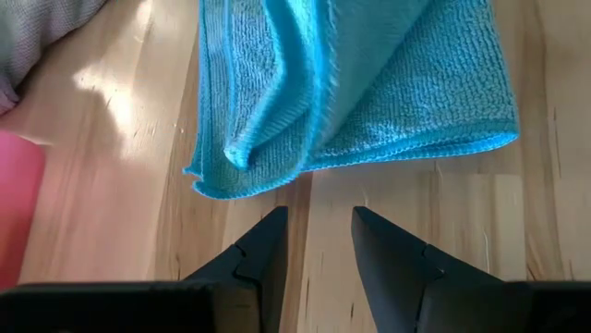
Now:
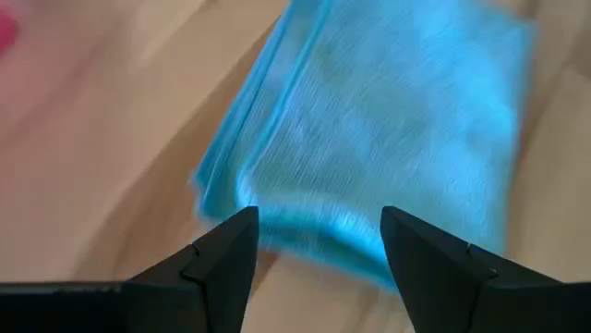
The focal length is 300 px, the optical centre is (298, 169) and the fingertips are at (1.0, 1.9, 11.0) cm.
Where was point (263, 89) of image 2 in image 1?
[212, 61]
